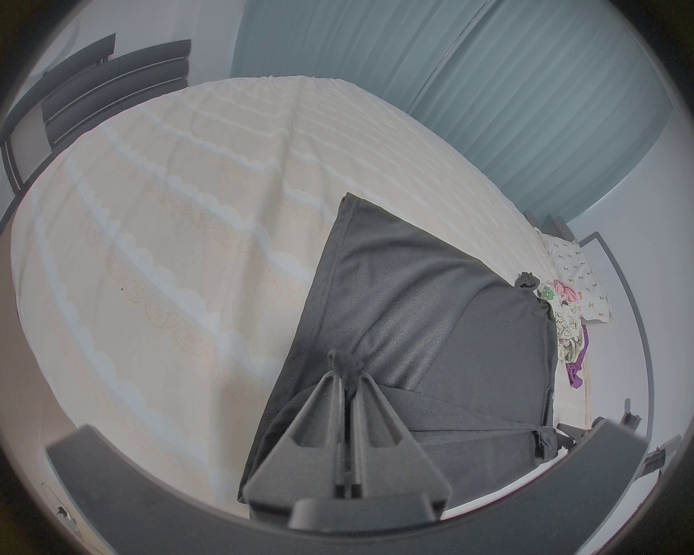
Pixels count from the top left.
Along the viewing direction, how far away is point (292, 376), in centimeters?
11.1
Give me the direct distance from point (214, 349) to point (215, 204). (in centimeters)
12.7
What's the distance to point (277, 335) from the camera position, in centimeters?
12.3
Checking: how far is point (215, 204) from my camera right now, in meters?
0.145
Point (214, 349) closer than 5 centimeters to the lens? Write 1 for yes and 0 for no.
0
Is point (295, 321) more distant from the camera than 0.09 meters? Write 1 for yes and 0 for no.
1
